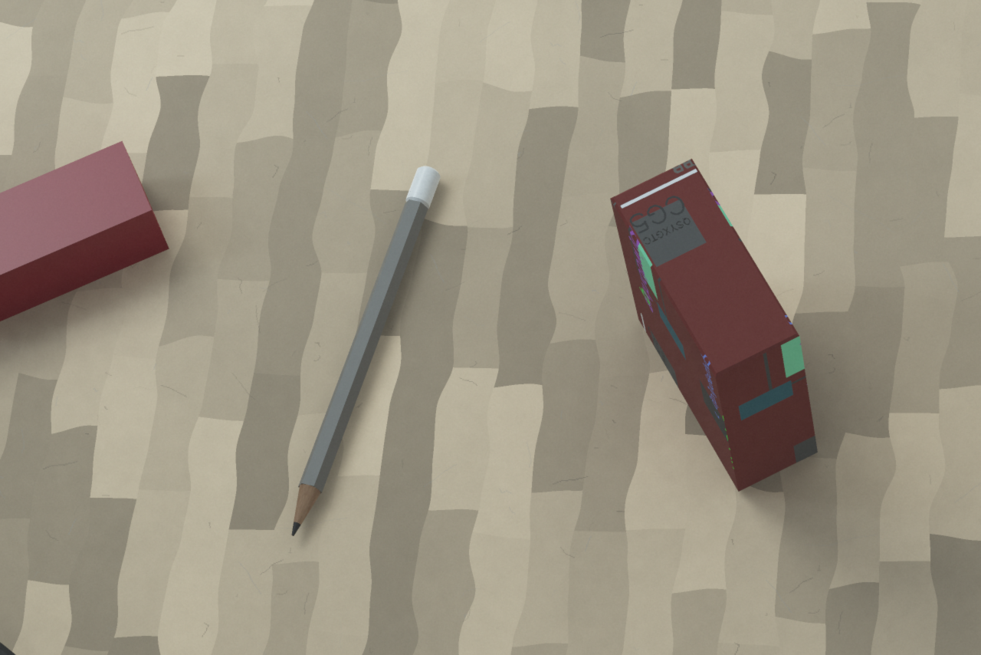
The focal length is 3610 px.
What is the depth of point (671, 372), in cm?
117.1
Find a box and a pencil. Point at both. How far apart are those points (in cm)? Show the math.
Box: at (716, 324), depth ≈ 109.2 cm
Pencil: at (365, 341), depth ≈ 119.1 cm
Difference in the image plane ≈ 10.9 cm
Depth difference = 119.1 − 109.2 = 9.9 cm
Total distance = √(difference in the image plane² + depth difference²) = √(10.9² + 9.9²) = 14.7 cm
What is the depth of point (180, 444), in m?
1.192
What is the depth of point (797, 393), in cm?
111.6
